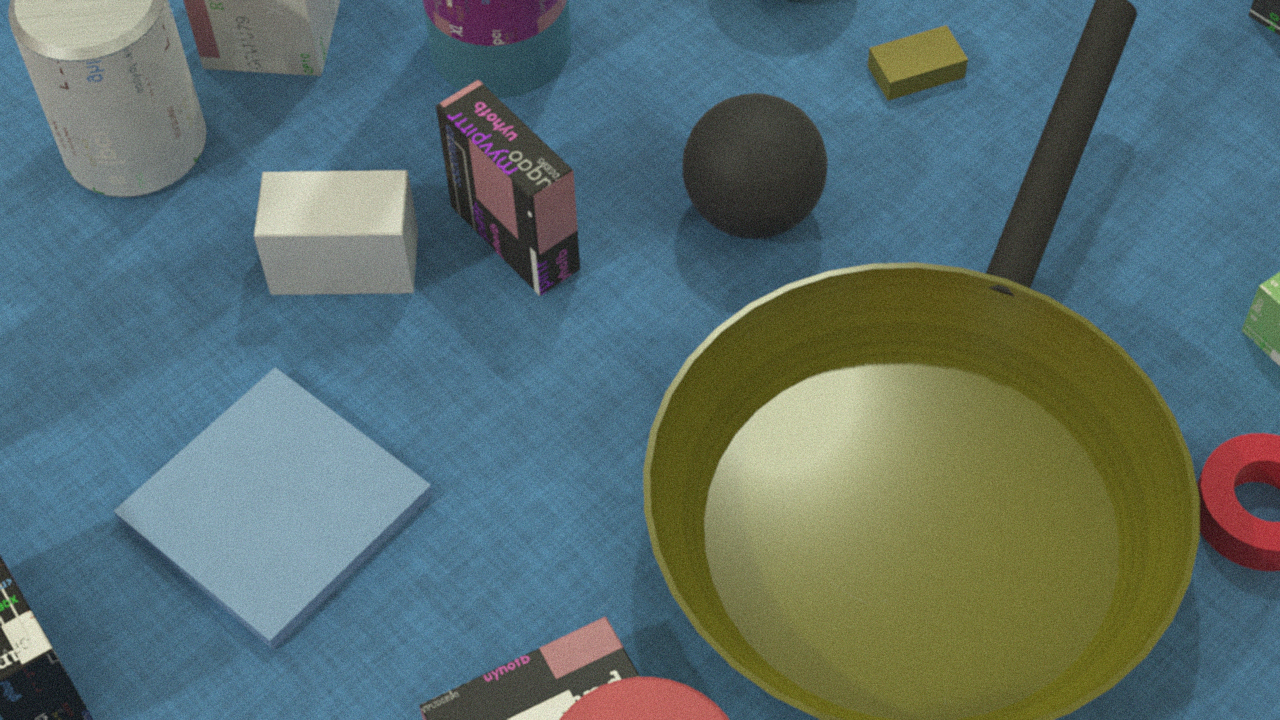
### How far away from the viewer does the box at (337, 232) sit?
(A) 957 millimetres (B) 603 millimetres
A

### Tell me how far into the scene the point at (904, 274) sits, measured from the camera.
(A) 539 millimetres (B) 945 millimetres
B

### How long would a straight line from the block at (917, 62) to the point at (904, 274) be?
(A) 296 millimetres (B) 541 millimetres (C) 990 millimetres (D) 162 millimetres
D

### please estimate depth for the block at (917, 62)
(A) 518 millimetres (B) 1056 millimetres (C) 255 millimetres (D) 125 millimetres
B

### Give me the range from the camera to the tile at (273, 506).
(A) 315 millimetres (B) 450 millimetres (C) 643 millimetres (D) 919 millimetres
D

